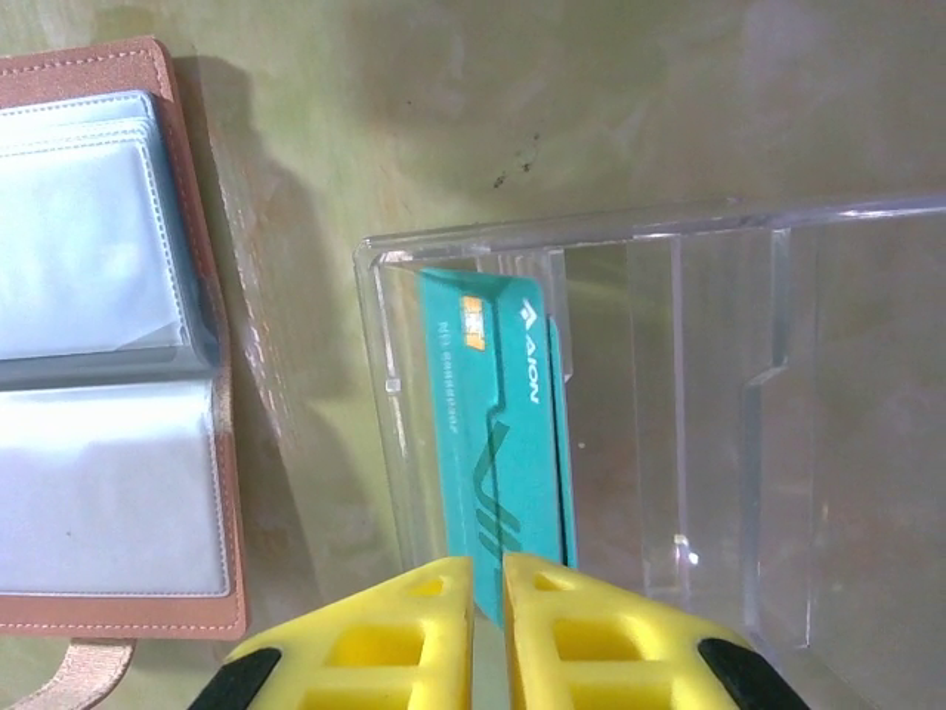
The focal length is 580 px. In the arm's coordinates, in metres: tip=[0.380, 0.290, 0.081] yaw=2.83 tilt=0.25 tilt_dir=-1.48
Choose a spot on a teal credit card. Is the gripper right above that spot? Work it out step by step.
Teal credit card: pixel (510, 435)
Going straight down, the gripper lands at: (499, 509)
Gap right in the image ≈ 0.003 m
Gap up in the image ≈ 0.017 m
Image right, in the arm's axes = (cos(yaw), sin(yaw)) = (cos(2.83), sin(2.83)) = (-0.952, 0.307)
Image up, in the arm's axes = (-sin(yaw), cos(yaw)) = (-0.307, -0.952)
Move = gap right · image right + gap up · image up = 0.003 · (-0.952, 0.307) + 0.017 · (-0.307, -0.952) = (-0.008, -0.015) m
Goal = tip + move = (0.380, 0.290) + (-0.008, -0.015) = (0.372, 0.275) m
Distance to move = √((-0.008)² + (-0.015)²) = 0.017 m
Lined up (within 0.02 m)? 0.017 < 0.02, so yes
